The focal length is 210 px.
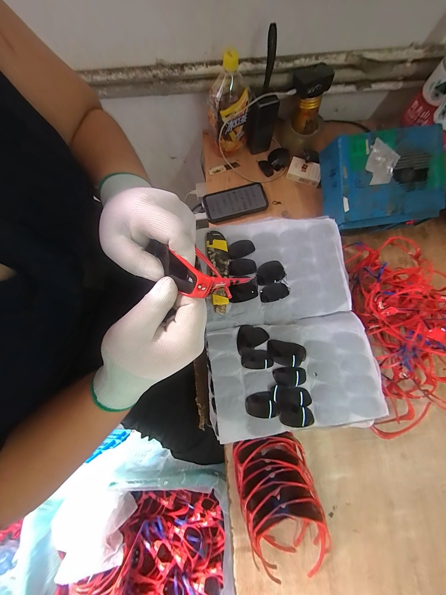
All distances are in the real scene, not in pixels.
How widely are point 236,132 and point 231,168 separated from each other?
0.080 metres

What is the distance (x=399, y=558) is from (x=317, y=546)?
15.8 centimetres

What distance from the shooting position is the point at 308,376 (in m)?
0.371

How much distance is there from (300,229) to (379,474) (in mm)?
533

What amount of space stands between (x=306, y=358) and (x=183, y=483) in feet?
1.305

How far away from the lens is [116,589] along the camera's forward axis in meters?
0.487

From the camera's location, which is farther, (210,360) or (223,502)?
(223,502)

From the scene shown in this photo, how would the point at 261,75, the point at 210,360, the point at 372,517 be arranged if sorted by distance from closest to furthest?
the point at 210,360, the point at 372,517, the point at 261,75

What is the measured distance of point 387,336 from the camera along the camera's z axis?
49.3cm

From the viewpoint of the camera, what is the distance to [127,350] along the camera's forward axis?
7.06 inches

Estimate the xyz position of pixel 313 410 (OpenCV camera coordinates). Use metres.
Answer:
(0.153, 0.191, 0.360)

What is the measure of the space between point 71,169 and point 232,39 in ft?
1.776

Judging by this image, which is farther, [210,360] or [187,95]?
[187,95]

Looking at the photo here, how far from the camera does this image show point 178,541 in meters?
0.575

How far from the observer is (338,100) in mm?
585

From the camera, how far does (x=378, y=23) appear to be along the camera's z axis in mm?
447

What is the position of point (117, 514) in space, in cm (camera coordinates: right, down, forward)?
(-26.0, 53.2, 52.3)

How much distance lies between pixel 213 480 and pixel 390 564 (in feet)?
1.206

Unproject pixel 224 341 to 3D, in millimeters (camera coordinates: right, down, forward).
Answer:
(3, 80, 390)

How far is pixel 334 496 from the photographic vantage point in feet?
1.440

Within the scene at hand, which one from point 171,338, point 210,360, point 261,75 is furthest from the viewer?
point 261,75

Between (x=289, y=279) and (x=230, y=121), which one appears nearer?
(x=289, y=279)

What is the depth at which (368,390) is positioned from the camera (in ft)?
1.195
